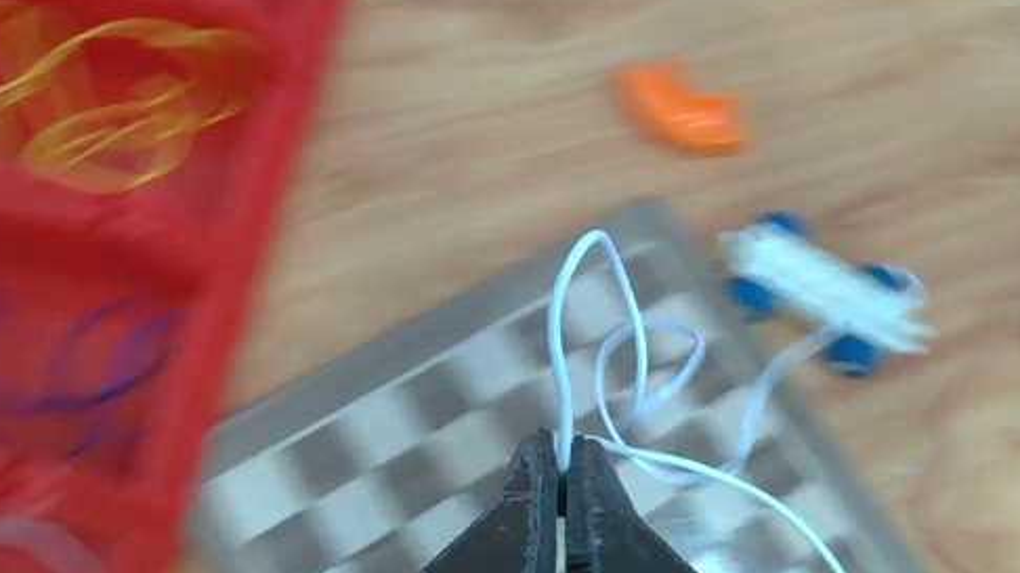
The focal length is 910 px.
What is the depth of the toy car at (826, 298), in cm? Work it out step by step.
Actual size ≈ 12.5 cm
Edges: (723, 246), (926, 348)
Apparent size = √((926 − 723)² + (348 − 246)²) = 227 px
Distance from the camera = focal length × actual size ÷ apparent size = 910 × 12.5 ÷ 227 = 50.1 cm
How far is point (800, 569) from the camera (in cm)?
44.2
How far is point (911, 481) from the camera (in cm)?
49.4
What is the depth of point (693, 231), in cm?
52.2
